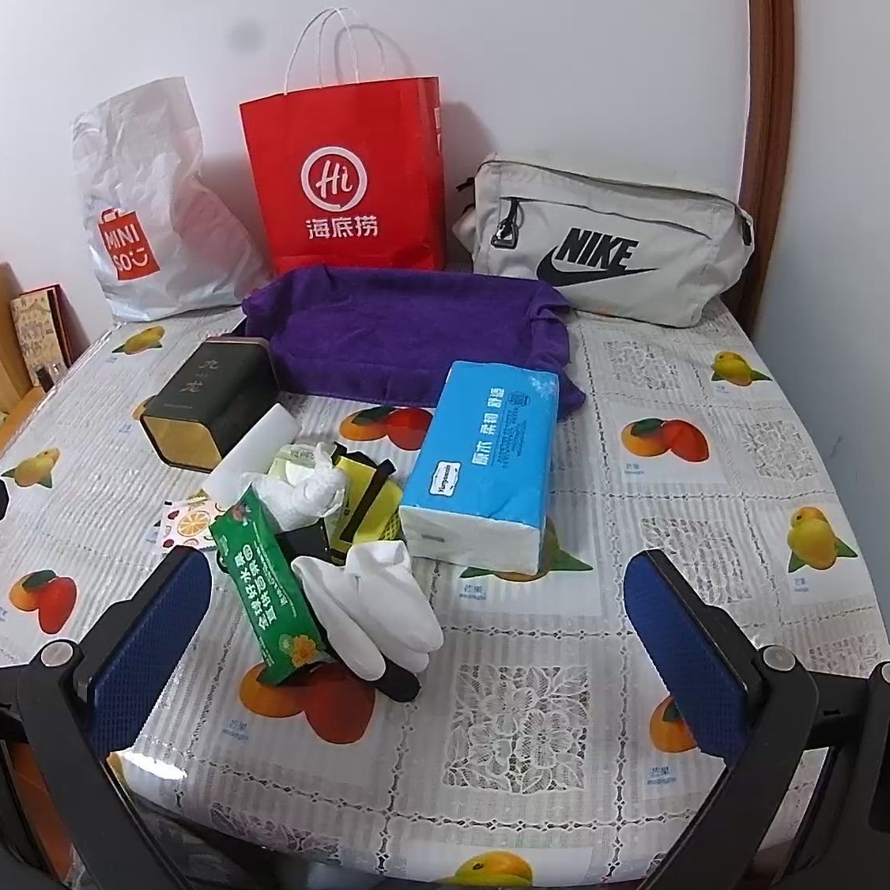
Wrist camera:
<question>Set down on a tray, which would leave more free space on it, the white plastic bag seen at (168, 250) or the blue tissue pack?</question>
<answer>The blue tissue pack.</answer>
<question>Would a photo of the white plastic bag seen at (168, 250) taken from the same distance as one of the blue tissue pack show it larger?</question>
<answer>Yes.</answer>
